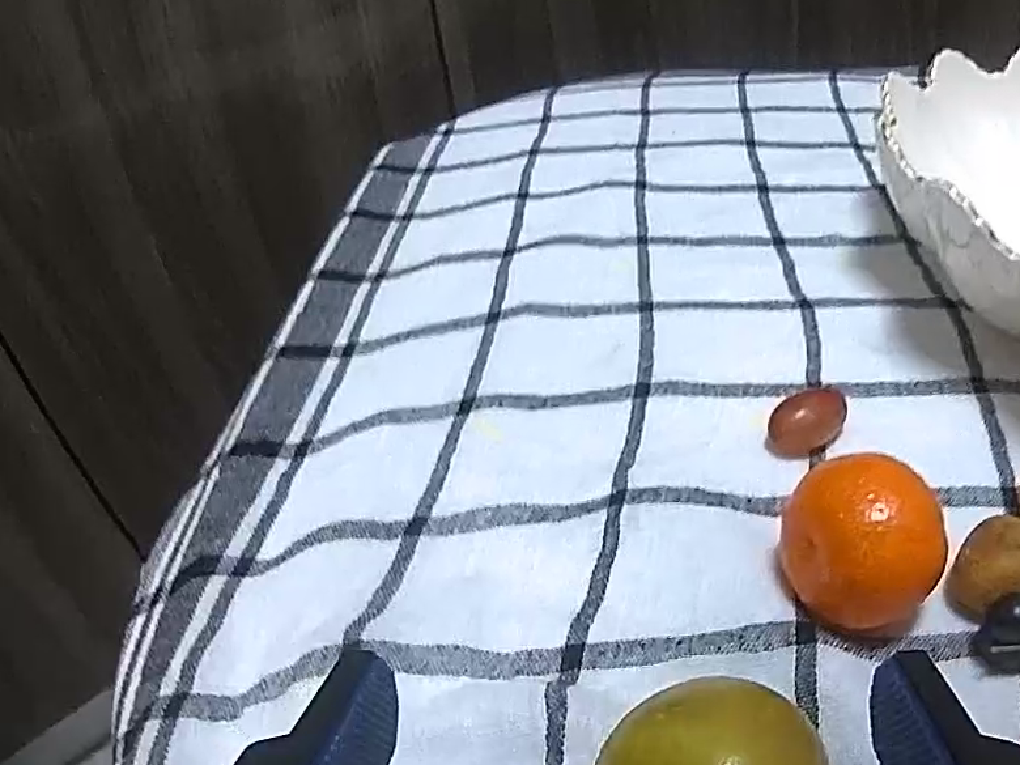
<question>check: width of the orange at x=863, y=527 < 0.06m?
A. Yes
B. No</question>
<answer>A. Yes</answer>
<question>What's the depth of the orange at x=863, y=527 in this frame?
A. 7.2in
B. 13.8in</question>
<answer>A. 7.2in</answer>
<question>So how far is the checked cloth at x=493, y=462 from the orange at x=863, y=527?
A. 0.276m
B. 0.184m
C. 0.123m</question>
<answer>C. 0.123m</answer>
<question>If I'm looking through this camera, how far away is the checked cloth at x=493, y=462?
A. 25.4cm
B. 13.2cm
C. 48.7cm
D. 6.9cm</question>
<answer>A. 25.4cm</answer>
